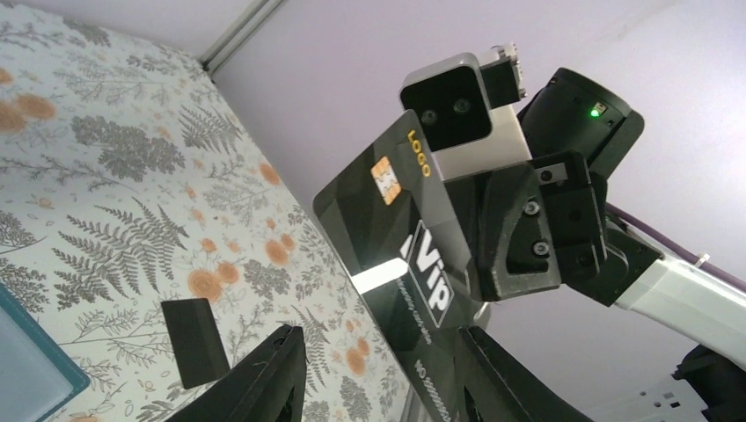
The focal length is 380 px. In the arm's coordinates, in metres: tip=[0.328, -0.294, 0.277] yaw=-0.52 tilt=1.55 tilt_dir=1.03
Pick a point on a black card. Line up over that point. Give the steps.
Black card: at (203, 365)
Spot straight below the gripper: (382, 347)
Gap right in the image ≈ 0.056 m, ignoring height (the point only appears left of the landing spot because of the viewpoint)
Gap up in the image ≈ 0.180 m, ignoring height (the point only appears below the landing spot because of the viewpoint)
Image right, in the arm's axes = (cos(yaw), sin(yaw)) = (cos(-0.52), sin(-0.52)) = (0.868, -0.497)
Image up, in the arm's axes = (-sin(yaw), cos(yaw)) = (0.497, 0.868)
Move = gap right × image right + gap up × image up = 0.056 × (0.868, -0.497) + 0.180 × (0.497, 0.868) = (0.138, 0.128) m
Target = tip + move = (0.328, -0.294) + (0.138, 0.128) = (0.466, -0.166) m
Distance to move = √(0.138² + 0.128²) = 0.188 m
Lined up before moving (within 0.02 m)? 0.188 ≥ 0.02, so no
